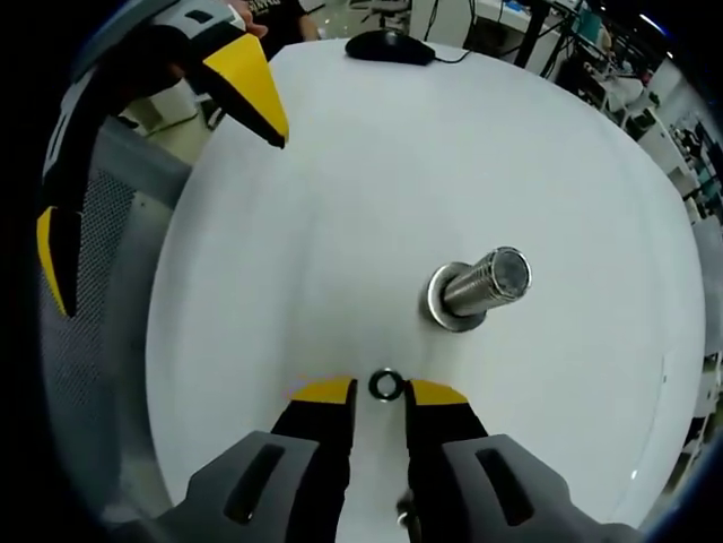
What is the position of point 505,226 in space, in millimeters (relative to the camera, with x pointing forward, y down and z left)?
(144, -35, -94)

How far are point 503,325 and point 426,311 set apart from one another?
0.051 m

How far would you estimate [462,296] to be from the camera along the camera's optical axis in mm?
95

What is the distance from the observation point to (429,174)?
15.4 centimetres

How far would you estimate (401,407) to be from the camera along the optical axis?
11.9 centimetres

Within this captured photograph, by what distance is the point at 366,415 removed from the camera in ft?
0.389

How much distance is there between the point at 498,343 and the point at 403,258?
0.078 meters

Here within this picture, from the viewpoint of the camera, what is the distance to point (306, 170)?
158 mm

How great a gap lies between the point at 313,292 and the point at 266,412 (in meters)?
0.081

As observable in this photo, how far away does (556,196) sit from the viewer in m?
0.151

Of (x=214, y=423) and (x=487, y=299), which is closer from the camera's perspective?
(x=487, y=299)

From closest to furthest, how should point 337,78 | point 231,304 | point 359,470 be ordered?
point 359,470
point 231,304
point 337,78

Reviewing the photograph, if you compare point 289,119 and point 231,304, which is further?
point 289,119

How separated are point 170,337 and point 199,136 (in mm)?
1133

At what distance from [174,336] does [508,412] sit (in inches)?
9.29

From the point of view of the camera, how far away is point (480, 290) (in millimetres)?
78

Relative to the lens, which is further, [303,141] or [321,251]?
[303,141]

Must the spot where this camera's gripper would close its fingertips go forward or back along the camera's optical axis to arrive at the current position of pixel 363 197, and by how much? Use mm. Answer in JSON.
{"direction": "forward", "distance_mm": 25}

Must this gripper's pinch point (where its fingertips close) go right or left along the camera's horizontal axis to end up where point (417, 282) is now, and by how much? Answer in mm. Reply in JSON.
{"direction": "right", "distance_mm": 24}

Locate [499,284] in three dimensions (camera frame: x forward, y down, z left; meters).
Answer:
(0.067, 0.002, -0.041)

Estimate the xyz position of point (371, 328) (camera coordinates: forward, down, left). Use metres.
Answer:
(0.130, 0.028, -0.001)

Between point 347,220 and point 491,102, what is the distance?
0.694 feet

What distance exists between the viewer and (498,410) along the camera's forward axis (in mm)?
116

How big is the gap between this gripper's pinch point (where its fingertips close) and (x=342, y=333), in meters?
0.036

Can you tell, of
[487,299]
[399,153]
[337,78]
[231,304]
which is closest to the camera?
[487,299]

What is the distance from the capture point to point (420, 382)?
0.328 ft

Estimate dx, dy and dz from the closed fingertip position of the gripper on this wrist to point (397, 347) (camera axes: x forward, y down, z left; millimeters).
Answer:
(2, -23, -11)
